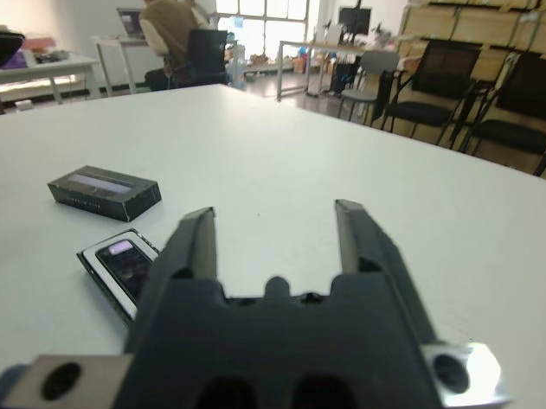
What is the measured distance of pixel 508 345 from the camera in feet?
0.598

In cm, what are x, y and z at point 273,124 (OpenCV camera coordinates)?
(0.3, -18.9, 62.6)

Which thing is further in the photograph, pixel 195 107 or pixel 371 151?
pixel 195 107

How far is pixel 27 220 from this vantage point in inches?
11.45

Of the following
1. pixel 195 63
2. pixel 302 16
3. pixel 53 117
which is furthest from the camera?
pixel 302 16

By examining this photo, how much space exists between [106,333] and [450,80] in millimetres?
2575

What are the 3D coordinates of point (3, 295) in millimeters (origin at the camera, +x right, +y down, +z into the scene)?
(-222, 75, 208)

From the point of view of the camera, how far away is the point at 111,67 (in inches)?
125.65

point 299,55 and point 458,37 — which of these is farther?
point 299,55

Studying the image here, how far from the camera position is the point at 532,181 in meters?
0.430

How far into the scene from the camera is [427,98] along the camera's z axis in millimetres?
2189

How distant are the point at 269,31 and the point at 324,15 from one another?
37.14 inches

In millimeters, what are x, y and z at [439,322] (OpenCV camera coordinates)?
(136, 96, 199)

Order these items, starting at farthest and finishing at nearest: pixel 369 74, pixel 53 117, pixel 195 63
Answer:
1. pixel 369 74
2. pixel 195 63
3. pixel 53 117

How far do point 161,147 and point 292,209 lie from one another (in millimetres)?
293

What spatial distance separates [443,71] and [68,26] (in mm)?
3820

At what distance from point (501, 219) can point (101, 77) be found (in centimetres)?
390.7

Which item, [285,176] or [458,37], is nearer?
[285,176]

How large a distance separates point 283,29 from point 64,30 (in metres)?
3.026

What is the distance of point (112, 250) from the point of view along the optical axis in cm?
22.6

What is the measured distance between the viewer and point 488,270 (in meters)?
0.251

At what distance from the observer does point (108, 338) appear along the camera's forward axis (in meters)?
0.182

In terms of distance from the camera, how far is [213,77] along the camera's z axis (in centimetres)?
232.7
